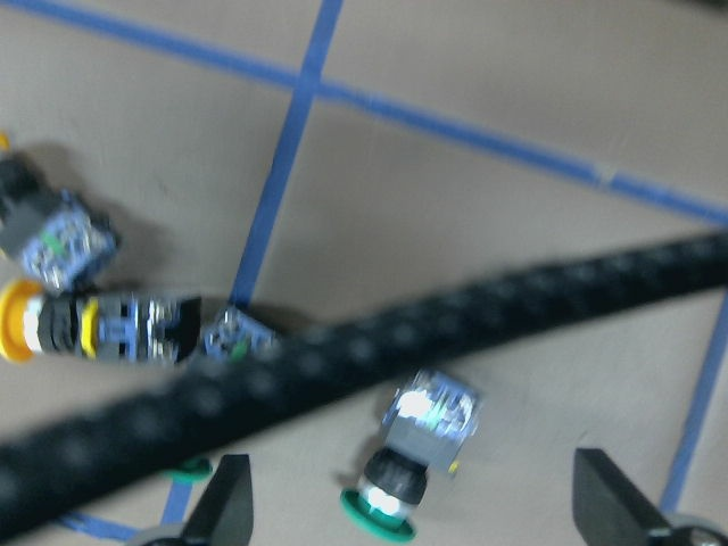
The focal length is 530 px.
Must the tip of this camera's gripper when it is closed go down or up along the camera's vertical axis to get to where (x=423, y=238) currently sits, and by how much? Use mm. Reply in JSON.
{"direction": "up", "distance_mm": 76}

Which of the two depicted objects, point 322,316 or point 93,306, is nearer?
point 93,306

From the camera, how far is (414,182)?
0.26m

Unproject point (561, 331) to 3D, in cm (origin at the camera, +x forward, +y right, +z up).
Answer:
(26.9, 9.9, -2.9)

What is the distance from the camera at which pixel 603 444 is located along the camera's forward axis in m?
0.27

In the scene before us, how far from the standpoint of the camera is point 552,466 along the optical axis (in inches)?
10.67

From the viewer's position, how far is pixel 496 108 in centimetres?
26.4

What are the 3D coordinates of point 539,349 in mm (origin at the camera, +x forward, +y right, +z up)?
(269, 88, -38)

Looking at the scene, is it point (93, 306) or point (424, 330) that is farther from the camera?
point (424, 330)

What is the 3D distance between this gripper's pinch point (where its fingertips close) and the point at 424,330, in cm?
11.2

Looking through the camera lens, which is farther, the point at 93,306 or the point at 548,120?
the point at 548,120

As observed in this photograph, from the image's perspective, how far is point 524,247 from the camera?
266mm

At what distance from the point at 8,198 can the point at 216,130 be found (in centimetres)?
9.6

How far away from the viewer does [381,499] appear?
0.780 ft

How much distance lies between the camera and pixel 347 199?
26.2 centimetres

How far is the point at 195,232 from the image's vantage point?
0.26 meters

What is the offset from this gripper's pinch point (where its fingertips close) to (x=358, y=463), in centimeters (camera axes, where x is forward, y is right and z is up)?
(10.9, -1.7, -3.9)

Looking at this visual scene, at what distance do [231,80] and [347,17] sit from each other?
6.5cm

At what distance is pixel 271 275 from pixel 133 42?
0.432 ft

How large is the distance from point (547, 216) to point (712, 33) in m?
0.12

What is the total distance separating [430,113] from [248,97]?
0.296 ft

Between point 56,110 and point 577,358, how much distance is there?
28.7 centimetres

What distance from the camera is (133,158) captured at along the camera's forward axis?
0.26 meters

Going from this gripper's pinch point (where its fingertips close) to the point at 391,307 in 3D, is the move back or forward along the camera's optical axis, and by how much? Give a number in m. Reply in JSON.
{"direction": "forward", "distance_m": 0.105}

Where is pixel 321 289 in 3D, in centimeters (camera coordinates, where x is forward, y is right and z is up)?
(26.4, -2.3, -0.7)
